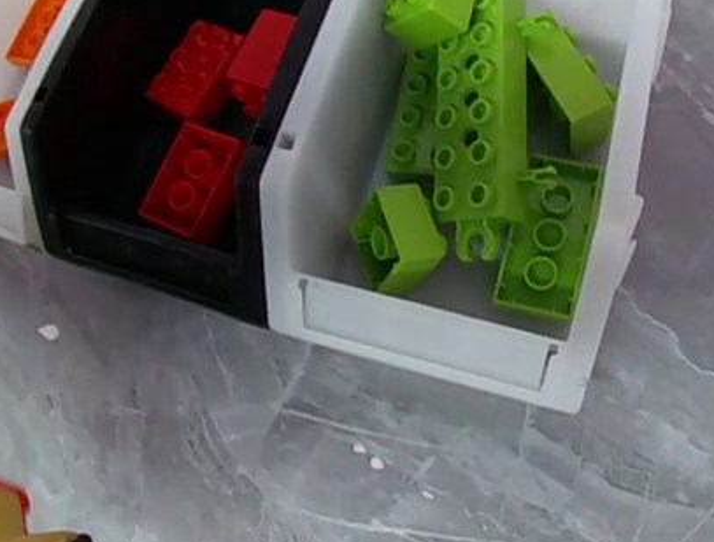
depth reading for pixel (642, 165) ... 296 mm
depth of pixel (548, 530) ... 264 mm
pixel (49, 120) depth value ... 289 mm
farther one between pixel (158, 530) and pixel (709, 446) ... pixel (158, 530)
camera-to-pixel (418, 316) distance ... 256 mm
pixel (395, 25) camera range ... 281 mm
